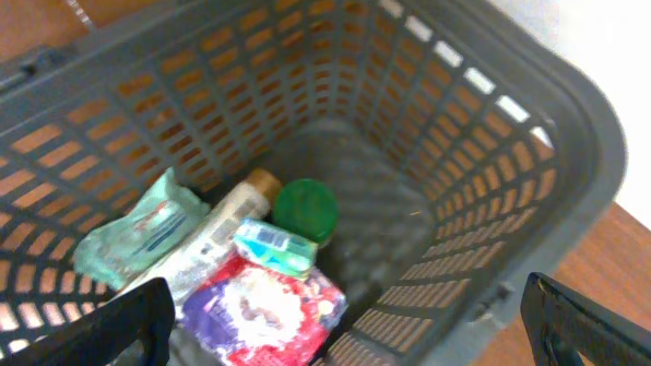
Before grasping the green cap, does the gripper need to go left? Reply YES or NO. YES
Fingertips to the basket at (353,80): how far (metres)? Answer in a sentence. From the fingertips, the distance to the basket comes to 0.36 meters.
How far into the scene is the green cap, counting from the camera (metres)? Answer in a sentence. In this image, the depth of the green cap is roughly 0.37 meters.
